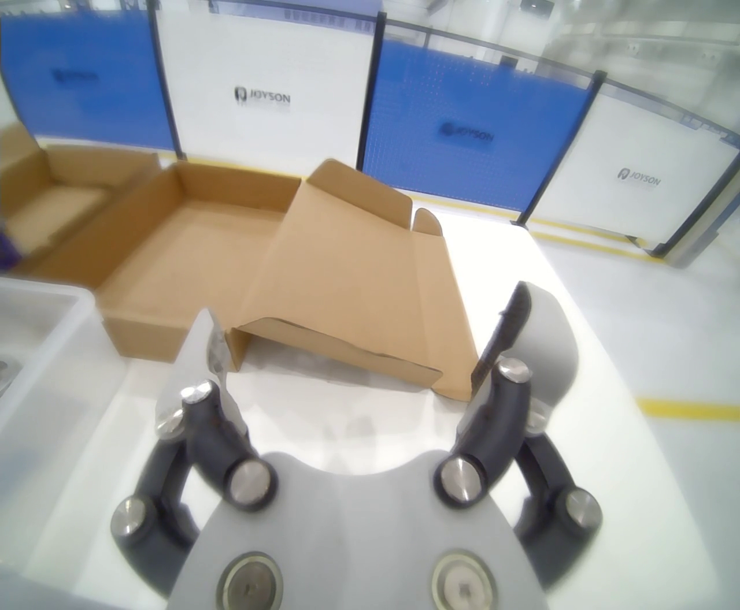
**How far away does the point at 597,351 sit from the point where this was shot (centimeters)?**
37.4 centimetres from the camera.

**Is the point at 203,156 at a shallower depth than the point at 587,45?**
no

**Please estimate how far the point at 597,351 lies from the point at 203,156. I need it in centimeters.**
About 284.0 centimetres.

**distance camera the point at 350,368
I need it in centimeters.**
I'd estimate 30.2 centimetres.

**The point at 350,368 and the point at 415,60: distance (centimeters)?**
Somewhere around 221.4 centimetres.

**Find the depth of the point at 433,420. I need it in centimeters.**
Its depth is about 27.5 centimetres.

